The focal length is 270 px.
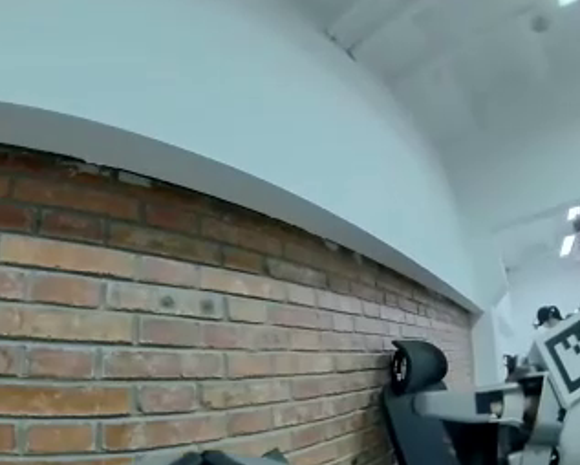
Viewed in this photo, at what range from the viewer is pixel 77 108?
333 mm

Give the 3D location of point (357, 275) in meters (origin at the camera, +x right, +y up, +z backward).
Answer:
(0.235, -0.140, -0.977)

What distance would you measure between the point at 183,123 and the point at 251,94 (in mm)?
239

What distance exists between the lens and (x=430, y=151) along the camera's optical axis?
1.841m

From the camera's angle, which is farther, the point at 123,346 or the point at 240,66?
the point at 240,66

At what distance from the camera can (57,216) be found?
368 millimetres

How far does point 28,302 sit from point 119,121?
1.024 ft

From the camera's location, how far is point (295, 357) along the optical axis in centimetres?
62.5

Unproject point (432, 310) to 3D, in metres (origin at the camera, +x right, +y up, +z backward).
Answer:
(0.811, -0.385, -1.512)

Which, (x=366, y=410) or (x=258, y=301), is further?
(x=366, y=410)

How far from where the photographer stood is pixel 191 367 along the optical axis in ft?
1.402

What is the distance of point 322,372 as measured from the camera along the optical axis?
0.677 m

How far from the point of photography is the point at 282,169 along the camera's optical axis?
61.1 cm

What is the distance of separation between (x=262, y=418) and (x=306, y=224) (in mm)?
481

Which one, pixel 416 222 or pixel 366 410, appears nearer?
pixel 366 410

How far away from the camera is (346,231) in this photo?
796mm

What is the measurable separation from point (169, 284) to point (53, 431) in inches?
12.59

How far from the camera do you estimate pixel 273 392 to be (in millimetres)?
538

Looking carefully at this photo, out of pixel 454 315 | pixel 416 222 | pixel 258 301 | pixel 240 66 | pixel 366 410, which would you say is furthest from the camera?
pixel 454 315

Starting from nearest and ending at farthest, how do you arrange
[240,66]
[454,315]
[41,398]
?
1. [41,398]
2. [240,66]
3. [454,315]

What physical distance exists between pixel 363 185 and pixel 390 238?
185mm

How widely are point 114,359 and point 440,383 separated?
1.156 meters

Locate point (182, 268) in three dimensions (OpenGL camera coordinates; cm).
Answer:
(-20.4, -6.2, -50.1)
